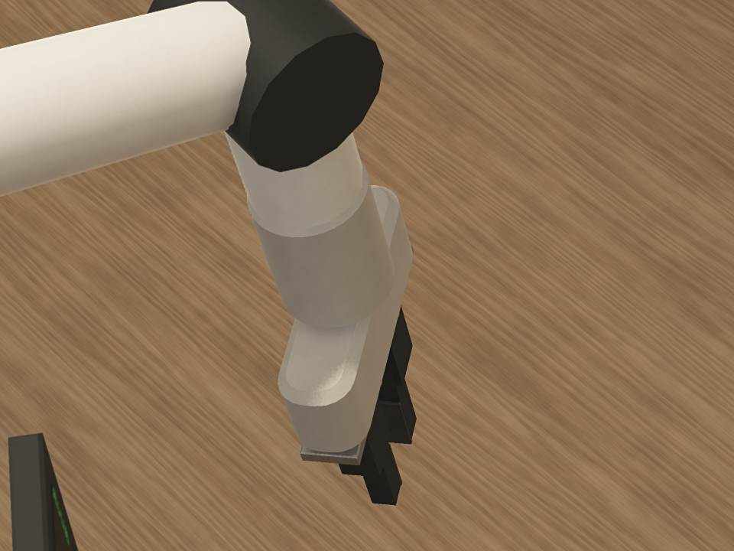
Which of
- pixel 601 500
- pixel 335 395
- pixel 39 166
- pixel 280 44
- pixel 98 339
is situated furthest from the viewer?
pixel 98 339

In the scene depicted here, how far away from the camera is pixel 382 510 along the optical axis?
2.06 meters

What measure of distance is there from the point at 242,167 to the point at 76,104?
0.11 meters

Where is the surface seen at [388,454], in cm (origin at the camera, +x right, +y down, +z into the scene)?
(0.9, 7.7, 87.1)

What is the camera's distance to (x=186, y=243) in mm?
2282

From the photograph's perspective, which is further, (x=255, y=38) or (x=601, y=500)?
(x=601, y=500)

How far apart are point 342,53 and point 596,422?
1479mm

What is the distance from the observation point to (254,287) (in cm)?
224.1

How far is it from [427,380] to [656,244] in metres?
0.31

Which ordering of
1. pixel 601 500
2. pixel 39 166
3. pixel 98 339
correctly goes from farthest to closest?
pixel 98 339, pixel 601 500, pixel 39 166

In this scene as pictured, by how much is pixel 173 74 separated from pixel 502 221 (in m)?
1.65

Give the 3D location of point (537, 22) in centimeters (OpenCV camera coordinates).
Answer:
(20.6, -30.6, 246.9)

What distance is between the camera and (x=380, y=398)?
885 millimetres

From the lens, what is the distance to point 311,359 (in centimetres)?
78.3

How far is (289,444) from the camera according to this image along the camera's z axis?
2115 millimetres

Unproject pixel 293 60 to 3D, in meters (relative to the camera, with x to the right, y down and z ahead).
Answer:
(-0.024, -0.070, 0.661)

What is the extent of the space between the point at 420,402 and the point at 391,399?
4.133 feet

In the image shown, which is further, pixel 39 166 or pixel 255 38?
pixel 255 38

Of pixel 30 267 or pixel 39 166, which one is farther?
pixel 30 267

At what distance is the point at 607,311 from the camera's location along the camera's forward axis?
2202 mm

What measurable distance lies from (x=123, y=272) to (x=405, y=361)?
1414 mm

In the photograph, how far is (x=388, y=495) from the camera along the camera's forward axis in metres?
0.88

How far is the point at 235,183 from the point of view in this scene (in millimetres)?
2333
